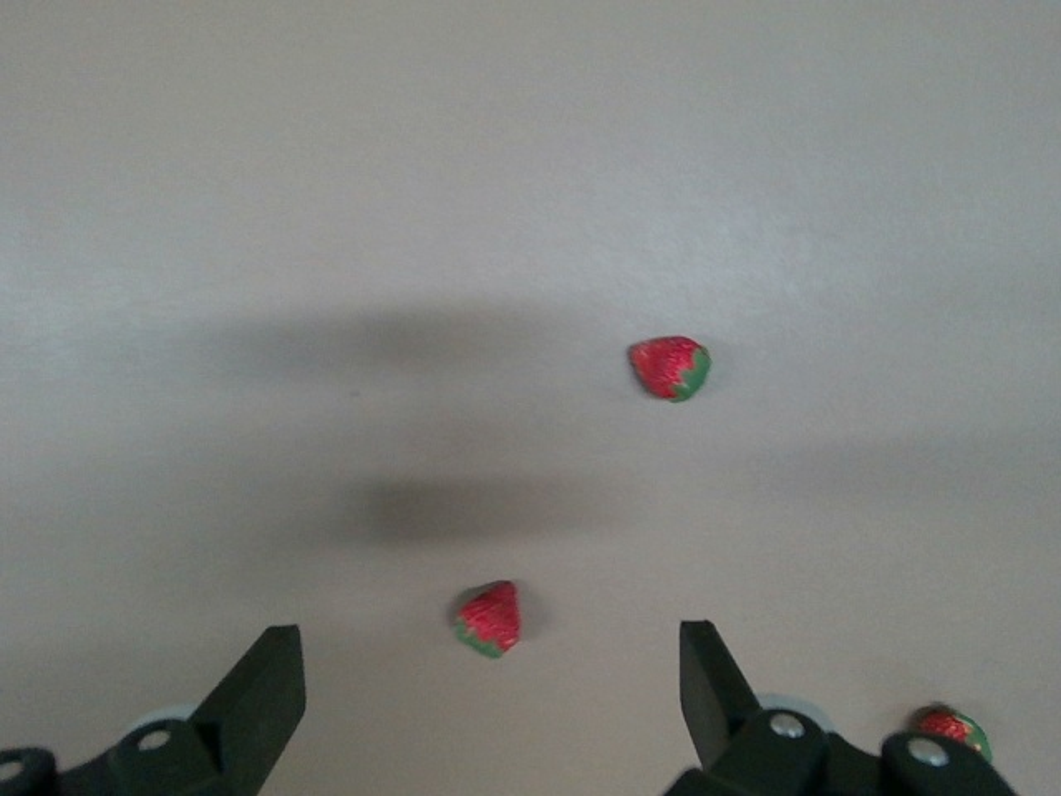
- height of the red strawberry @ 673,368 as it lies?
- 0.025 meters
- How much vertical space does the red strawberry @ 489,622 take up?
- 0.027 meters
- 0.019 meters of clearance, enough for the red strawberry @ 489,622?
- no
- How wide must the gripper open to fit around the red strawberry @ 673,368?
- 0.034 meters
